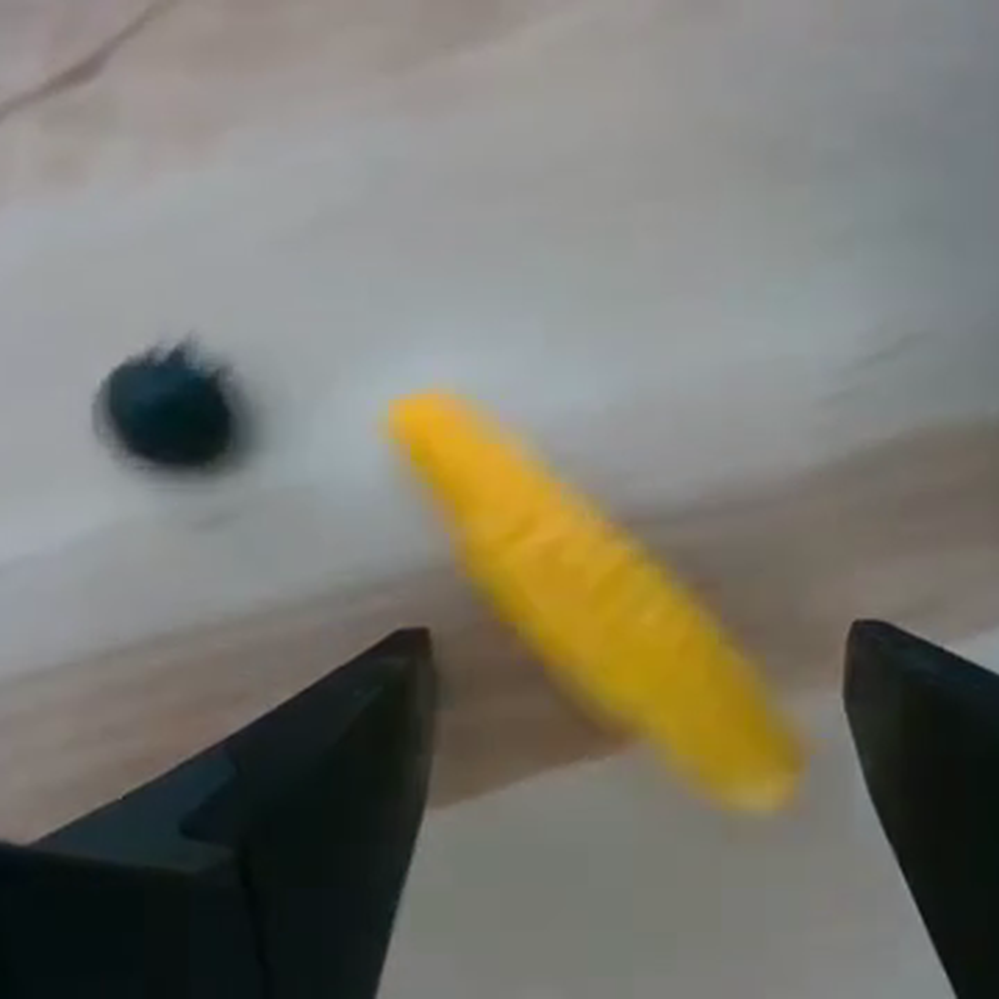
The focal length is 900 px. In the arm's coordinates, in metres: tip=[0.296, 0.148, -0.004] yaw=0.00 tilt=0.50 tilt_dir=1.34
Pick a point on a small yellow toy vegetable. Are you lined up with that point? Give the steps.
Small yellow toy vegetable: at (598, 595)
Spot straight below the gripper: (636, 665)
Error right in the picture ≈ -0.006 m
Error up in the picture ≈ 0.009 m
Picture right, in the arm's axes = (cos(yaw), sin(yaw)) = (cos(0.00), sin(0.00)) = (1.000, 0.000)
Picture up, in the arm's axes = (-sin(yaw), cos(yaw)) = (0.000, 1.000)
Move = error right × picture right + error up × picture up = -0.006 × (1.000, 0.000) + 0.009 × (0.000, 1.000) = (-0.006, 0.009) m
Goal = tip + move = (0.296, 0.148) + (-0.006, 0.009) = (0.290, 0.157) m
Length of the move = √((-0.006)² + 0.009²) = 0.011 m
Lined up (within 0.02 m)? 0.011 < 0.02, so yes
